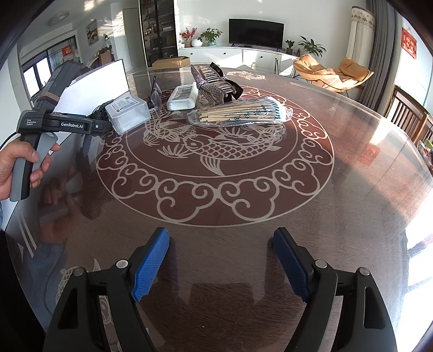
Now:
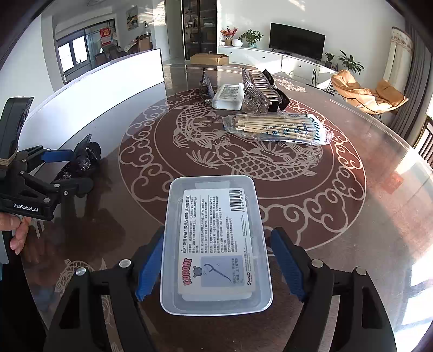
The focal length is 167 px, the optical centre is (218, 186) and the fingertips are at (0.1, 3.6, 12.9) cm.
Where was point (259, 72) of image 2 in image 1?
[208, 67]
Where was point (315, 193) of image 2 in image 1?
[282, 164]
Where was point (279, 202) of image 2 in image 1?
[248, 176]
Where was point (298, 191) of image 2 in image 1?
[265, 164]
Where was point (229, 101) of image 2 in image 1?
[182, 101]
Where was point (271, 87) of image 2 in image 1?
[222, 79]
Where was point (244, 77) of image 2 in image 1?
[195, 74]
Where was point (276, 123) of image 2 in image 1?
[236, 110]
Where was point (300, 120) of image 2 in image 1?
[259, 104]
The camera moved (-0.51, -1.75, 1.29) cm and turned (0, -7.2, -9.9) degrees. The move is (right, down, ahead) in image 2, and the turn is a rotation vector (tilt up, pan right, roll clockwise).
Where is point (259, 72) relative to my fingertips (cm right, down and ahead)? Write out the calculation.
Match in image 1: (208, 67)
Lens distortion: too large to triangulate
Depth ≈ 21.2 cm
Right of the camera ≈ 6.3 cm
Down from the camera ≈ -17.9 cm
From the fingertips = (right, down, depth) - fingertips = (6.3, -17.9, 21.2) - (0.1, 3.6, 12.9) = (6.2, -21.5, 8.3) cm
Would the fingertips close on that exact spot? no
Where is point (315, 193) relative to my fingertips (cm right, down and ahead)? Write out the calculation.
Match in image 1: (282, 164)
Lens distortion: too large to triangulate
Depth ≈ 15.3 cm
Right of the camera ≈ 10.0 cm
Down from the camera ≈ 0.8 cm
From the fingertips = (right, down, depth) - fingertips = (10.0, 0.8, 15.3) - (0.1, 3.6, 12.9) = (9.9, -2.8, 2.4) cm
Would the fingertips close on that exact spot? no
